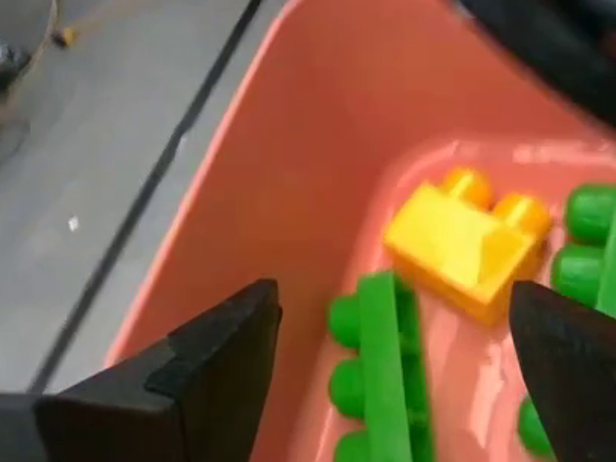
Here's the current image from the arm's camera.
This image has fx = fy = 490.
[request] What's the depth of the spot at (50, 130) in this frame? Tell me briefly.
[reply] 231.6 centimetres or so.
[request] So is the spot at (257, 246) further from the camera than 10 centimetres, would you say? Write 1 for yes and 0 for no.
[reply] 1
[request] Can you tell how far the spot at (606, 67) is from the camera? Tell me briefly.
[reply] Somewhere near 7.0 centimetres.
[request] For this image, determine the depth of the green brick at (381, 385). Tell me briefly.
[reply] I'd estimate 20.5 centimetres.
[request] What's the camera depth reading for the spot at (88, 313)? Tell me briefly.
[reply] The spot at (88, 313) sits about 166.4 centimetres away.
